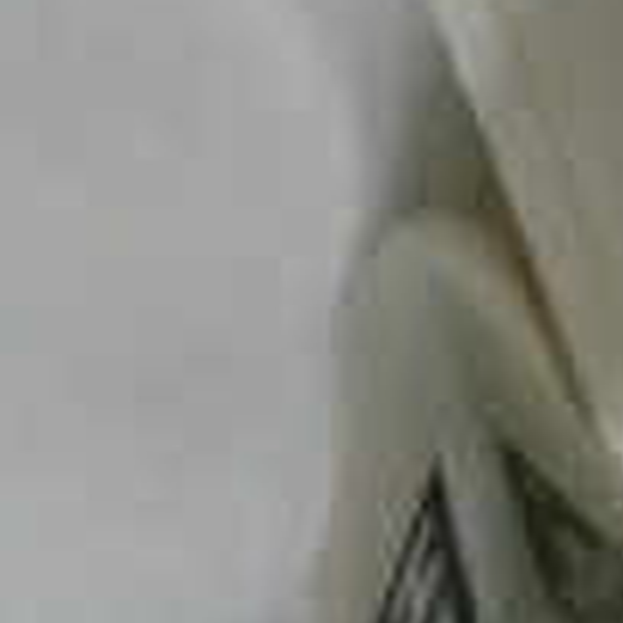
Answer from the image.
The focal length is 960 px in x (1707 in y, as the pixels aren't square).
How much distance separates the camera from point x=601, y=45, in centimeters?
11.6 centimetres
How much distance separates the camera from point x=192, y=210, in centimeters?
14.6 centimetres
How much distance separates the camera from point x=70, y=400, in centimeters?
15.1 centimetres
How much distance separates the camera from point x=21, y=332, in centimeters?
14.8 centimetres
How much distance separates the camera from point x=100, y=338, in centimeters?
14.9 centimetres
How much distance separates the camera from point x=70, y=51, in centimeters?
14.1 centimetres
